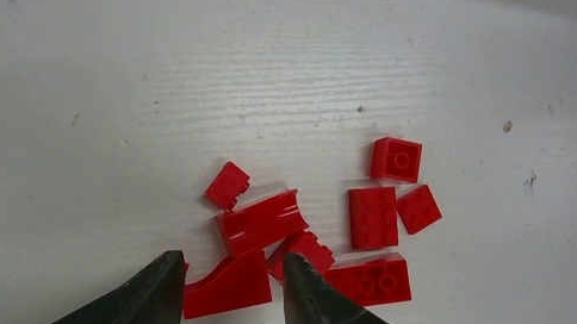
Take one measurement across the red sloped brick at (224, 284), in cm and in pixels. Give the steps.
Real size ≈ 1.7 cm
Endpoints: (219, 263), (230, 310)
Apparent size = √((230 - 219)² + (310 - 263)²) = 48 px
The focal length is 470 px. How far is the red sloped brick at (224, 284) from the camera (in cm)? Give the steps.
Distance from the camera = focal length · real size / apparent size = 470 · 1.7 / 48 = 16.6 cm
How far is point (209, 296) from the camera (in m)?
0.164
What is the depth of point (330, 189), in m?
0.186
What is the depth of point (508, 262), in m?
0.204
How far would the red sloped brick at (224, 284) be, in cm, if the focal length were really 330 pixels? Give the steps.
Distance from the camera = focal length · real size / apparent size = 330 · 1.7 / 48 = 11.7 cm
